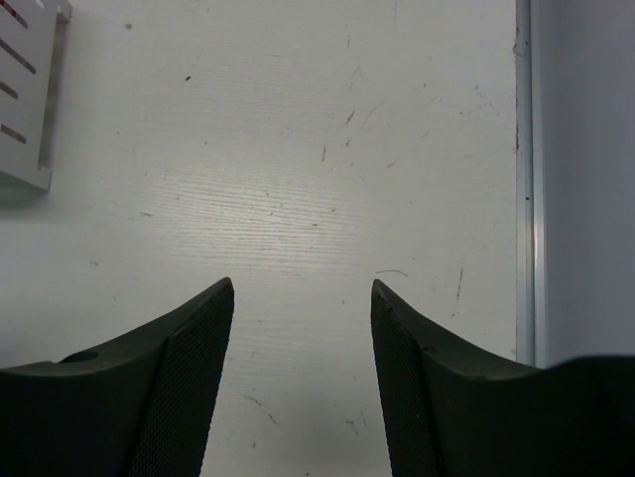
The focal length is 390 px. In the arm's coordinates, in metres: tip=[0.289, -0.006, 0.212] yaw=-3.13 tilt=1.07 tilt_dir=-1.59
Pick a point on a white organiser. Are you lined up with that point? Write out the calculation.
White organiser: pixel (27, 20)
Where the gripper would land if lowered vertically: (300, 302)
Offset right in the image ≈ -0.228 m
Offset up in the image ≈ 0.225 m
Image right, in the arm's axes = (cos(yaw), sin(yaw)) = (cos(-3.13), sin(-3.13)) = (-1.000, -0.012)
Image up, in the arm's axes = (-sin(yaw), cos(yaw)) = (0.012, -1.000)
Move = offset right × image right + offset up × image up = -0.228 × (-1.000, -0.012) + 0.225 × (0.012, -1.000) = (0.231, -0.222) m
Target = tip + move = (0.289, -0.006) + (0.231, -0.222) = (0.520, -0.228) m
Length of the move = √(0.231² + (-0.222)²) = 0.320 m
Lined up (within 0.02 m)? 0.320 ≥ 0.02, so no
